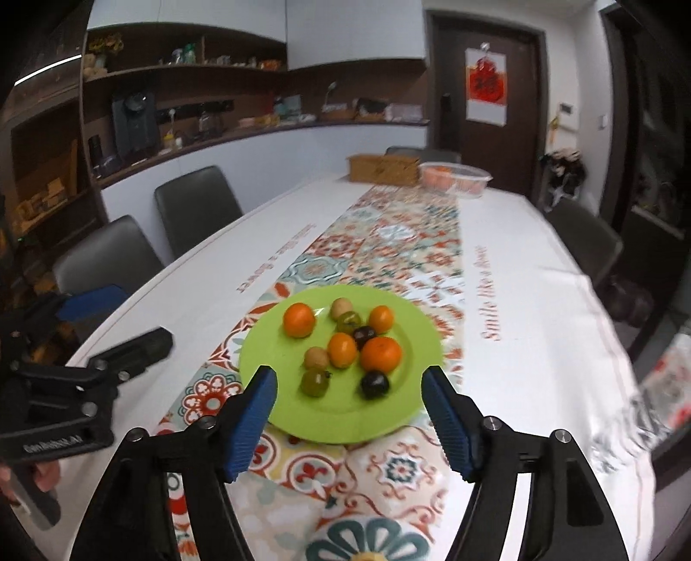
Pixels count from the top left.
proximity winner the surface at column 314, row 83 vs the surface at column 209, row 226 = the surface at column 209, row 226
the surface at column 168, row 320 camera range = 35 centimetres
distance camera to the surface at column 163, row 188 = 78 centimetres
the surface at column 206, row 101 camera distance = 120 centimetres
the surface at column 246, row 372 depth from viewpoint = 25 centimetres
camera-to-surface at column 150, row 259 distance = 69 centimetres
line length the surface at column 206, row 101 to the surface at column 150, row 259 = 129 centimetres
